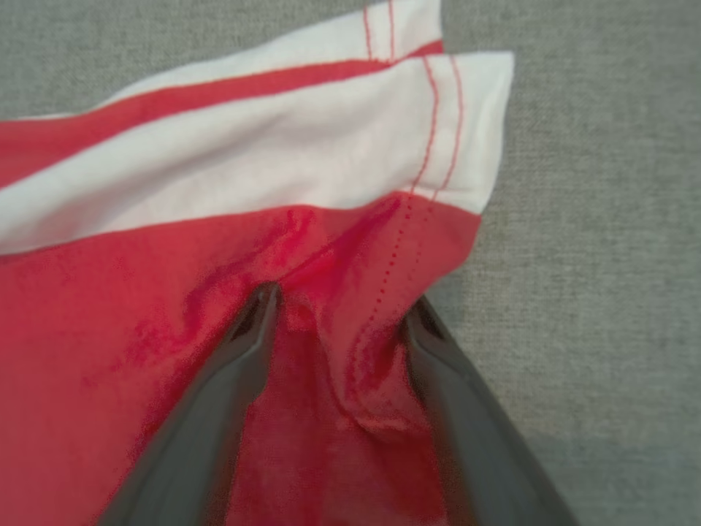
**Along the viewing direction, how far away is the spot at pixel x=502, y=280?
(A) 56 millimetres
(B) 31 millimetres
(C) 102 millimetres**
C

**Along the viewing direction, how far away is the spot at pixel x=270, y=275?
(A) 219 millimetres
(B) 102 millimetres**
B

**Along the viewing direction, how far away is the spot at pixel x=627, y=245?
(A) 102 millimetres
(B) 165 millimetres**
A

